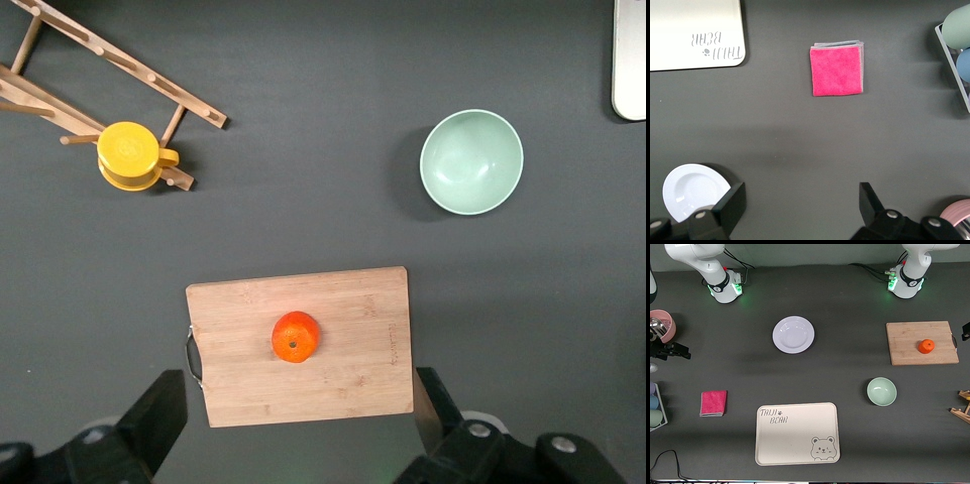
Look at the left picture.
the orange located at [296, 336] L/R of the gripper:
left
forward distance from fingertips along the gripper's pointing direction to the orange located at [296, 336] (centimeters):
37.0
